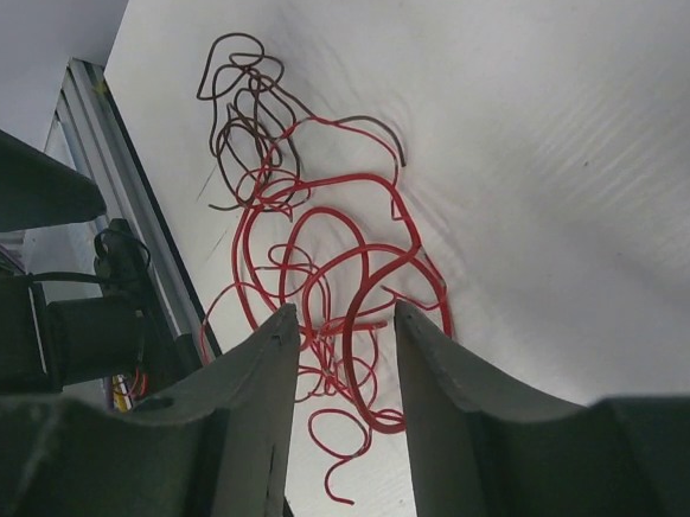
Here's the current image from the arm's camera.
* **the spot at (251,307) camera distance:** 28.8 cm
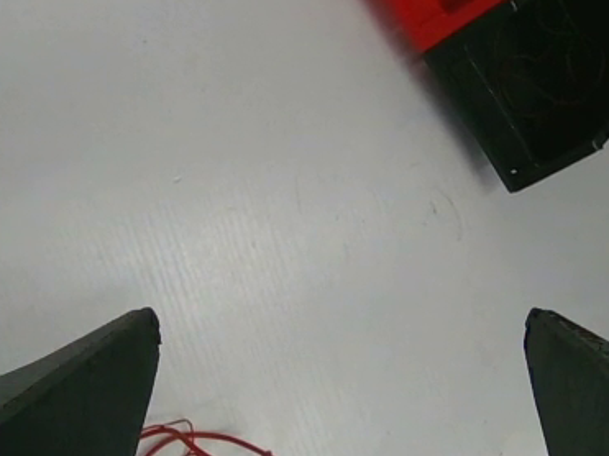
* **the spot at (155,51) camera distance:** 38.8 cm
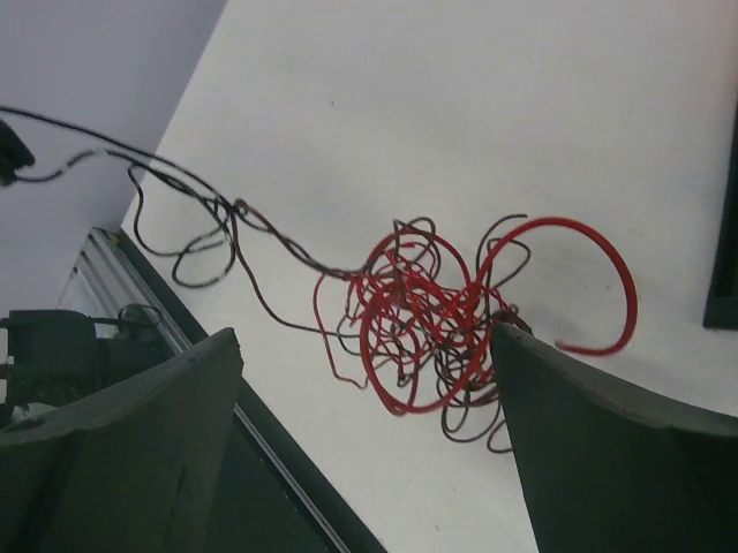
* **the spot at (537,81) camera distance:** 31.7 cm
